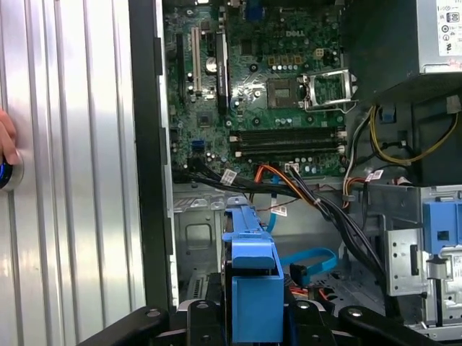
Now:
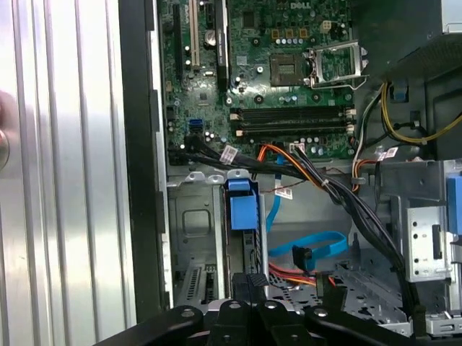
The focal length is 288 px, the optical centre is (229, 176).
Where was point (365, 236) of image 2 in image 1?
[352, 252]
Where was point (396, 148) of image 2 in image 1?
[382, 171]
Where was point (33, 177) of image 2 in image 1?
[46, 194]
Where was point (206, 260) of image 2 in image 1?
[208, 271]
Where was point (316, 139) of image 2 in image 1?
[310, 159]
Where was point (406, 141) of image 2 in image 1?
[392, 162]
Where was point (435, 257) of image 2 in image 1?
[413, 274]
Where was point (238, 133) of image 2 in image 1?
[237, 154]
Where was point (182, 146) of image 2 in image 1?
[185, 166]
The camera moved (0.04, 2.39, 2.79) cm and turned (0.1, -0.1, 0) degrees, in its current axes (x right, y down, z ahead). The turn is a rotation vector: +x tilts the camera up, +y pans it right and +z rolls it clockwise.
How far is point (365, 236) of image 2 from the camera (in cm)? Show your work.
Same point in image 1: (352, 252)
Lens distortion: small
Corrected for the turn = (352, 252) rotated by (-0.1, 0.1, 0) degrees = (353, 253)
Shift in y = 253 - 236 = 17 px
Pixels from centre = 253 - 176 = 77 px
Depth = (focal length * move down - pixels from centre * move ahead) / shift = (288 * 2.39 - 77 * 2.79) / 17 = (688.32 - 214.83) / 17 = 473.49 / 17 = 27.9 cm
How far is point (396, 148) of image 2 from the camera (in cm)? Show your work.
Same point in image 1: (382, 171)
Lens distortion: small
Corrected for the turn = (382, 171) rotated by (-0.1, 0.1, 0) degrees = (383, 171)
Shift in y = 171 - 148 = 23 px
Pixels from centre = 171 - 176 = -5 px
Depth = (focal length * move down - pixels from centre * move ahead) / shift = (288 * 2.39 - (-5) * 2.79) / 23 = (688.32 - (-13.95)) / 23 = 702.27 / 23 = 30.5 cm
